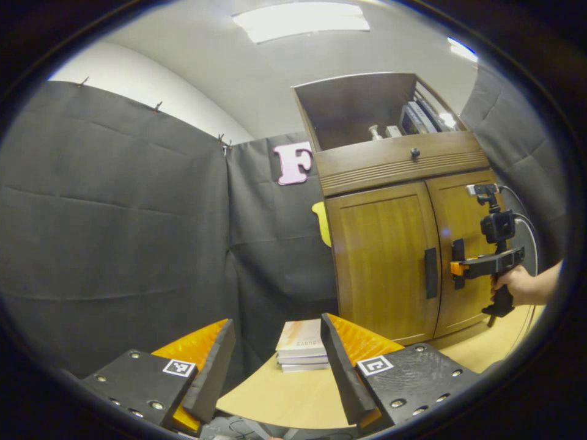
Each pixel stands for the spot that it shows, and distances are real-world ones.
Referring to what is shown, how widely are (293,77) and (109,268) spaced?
2.48 m

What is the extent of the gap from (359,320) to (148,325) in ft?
2.86

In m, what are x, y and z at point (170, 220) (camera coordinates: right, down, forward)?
(-0.632, 0.004, 0.869)

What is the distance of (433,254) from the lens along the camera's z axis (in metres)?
0.38

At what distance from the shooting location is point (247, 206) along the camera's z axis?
1222 mm

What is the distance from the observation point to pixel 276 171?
1.23m

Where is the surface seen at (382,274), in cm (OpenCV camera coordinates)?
(21.9, 14.7, 42.7)

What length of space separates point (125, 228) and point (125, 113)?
754 mm

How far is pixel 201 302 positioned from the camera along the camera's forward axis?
90.8cm

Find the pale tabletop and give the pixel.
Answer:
(281, 398)

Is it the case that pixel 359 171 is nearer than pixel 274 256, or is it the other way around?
pixel 359 171

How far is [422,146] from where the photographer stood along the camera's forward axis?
411mm

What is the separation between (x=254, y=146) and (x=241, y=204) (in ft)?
1.64

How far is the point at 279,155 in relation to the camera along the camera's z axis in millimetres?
1242

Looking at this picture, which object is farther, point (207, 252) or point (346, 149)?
point (207, 252)

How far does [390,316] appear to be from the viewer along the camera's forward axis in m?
0.41

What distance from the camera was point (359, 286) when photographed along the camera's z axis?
1.439 ft

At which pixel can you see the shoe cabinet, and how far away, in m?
(403, 244), 0.418 m
